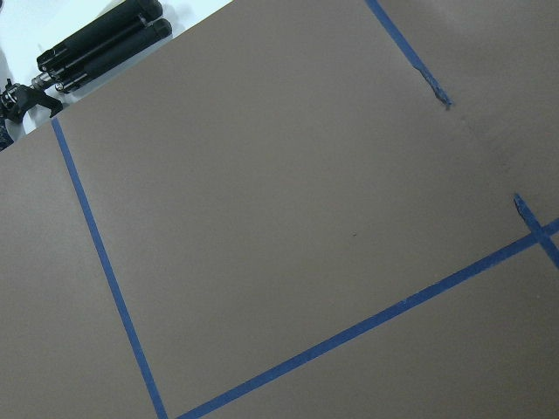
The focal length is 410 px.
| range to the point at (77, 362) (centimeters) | 44.7 |
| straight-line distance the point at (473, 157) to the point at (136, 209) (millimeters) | 362 |
